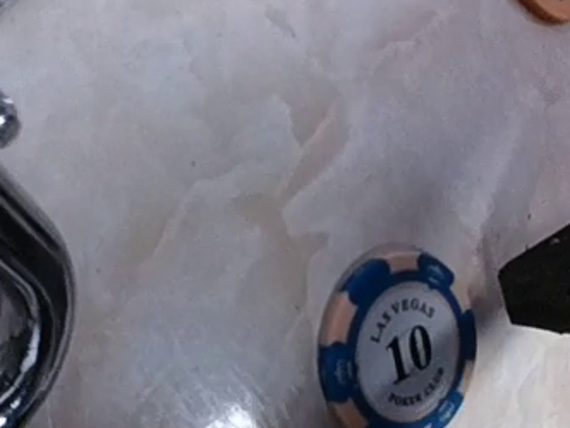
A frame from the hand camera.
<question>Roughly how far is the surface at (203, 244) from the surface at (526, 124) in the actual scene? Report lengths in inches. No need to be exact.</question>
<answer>Around 4 inches.</answer>
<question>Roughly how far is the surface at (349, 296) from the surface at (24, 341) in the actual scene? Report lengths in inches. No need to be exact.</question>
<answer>Around 2 inches.</answer>
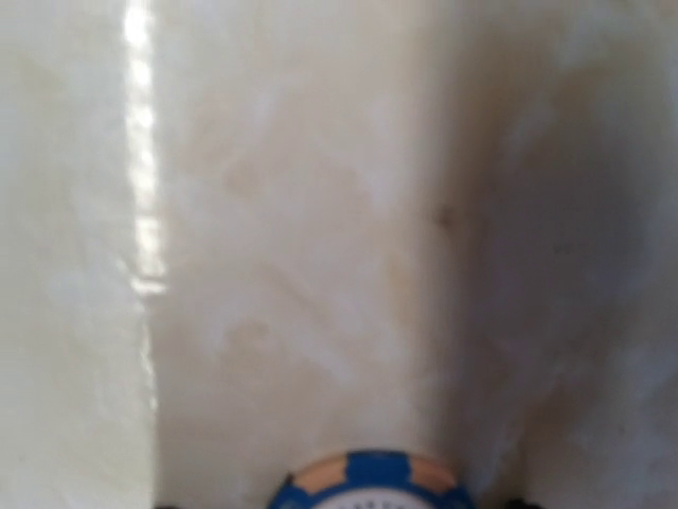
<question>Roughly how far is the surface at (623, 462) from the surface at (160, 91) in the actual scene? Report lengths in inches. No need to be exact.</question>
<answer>Around 4 inches.</answer>
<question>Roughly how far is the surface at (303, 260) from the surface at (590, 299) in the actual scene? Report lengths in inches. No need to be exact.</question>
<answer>Around 2 inches.</answer>
